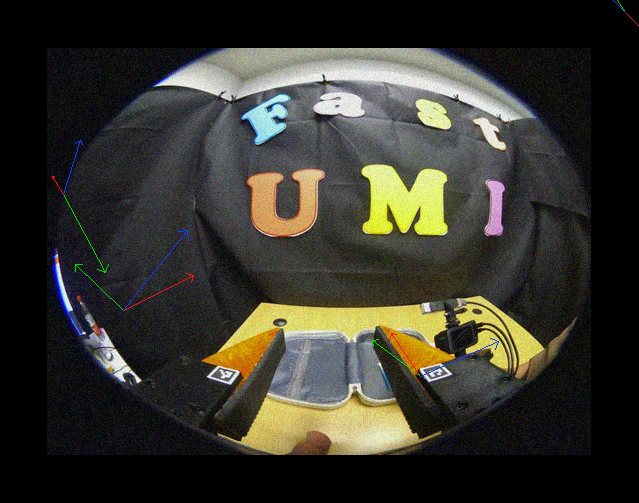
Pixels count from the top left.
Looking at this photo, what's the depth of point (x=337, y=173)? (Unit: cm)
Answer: 59.7 cm
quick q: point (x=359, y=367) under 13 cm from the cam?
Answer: no
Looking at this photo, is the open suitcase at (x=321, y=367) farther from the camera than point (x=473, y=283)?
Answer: no
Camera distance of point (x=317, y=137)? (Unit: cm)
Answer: 58.0 cm
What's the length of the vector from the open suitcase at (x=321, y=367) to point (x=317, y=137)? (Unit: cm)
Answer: 85.4 cm
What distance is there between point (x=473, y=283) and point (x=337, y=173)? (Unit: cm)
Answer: 82.4 cm
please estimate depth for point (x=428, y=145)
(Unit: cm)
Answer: 51.7 cm
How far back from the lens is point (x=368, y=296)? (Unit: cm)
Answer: 66.1 cm
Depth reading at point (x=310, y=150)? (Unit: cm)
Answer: 59.5 cm
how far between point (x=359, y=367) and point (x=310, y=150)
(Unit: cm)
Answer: 79.1 cm
